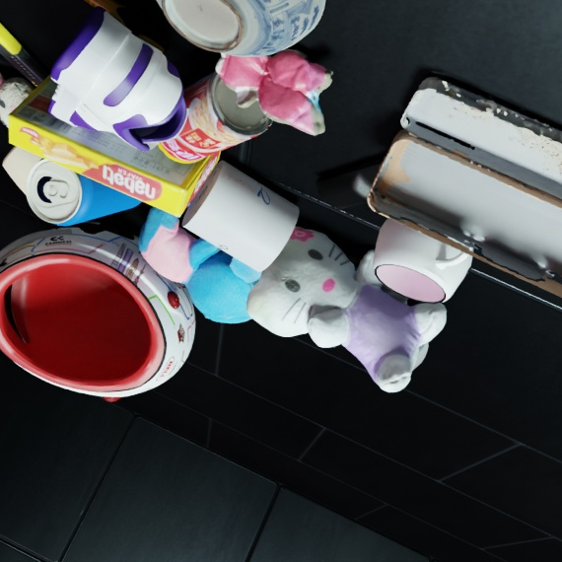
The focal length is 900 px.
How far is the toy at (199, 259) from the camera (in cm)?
115.6
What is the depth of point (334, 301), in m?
0.950
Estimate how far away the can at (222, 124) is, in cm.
82.2
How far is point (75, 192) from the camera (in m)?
0.961
